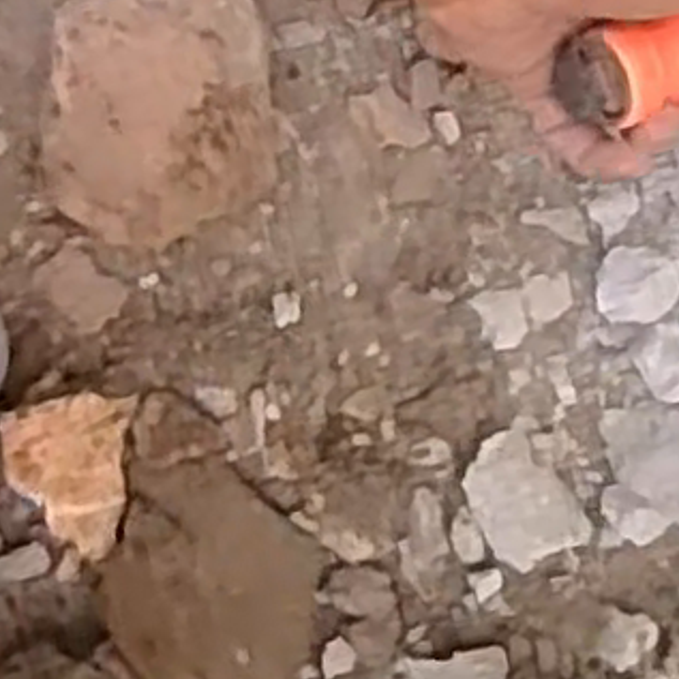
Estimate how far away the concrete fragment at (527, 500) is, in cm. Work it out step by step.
Edge pixels: (486, 438), (554, 555)
True span ≈ 5.4 cm
Apparent span = √((554 − 486)² + (555 − 438)²) = 135 px
Focal length ≈ 1380 px
Distance from the camera = focal length × true span ÷ apparent span = 1380 × 5.4 ÷ 135 = 55.2 cm
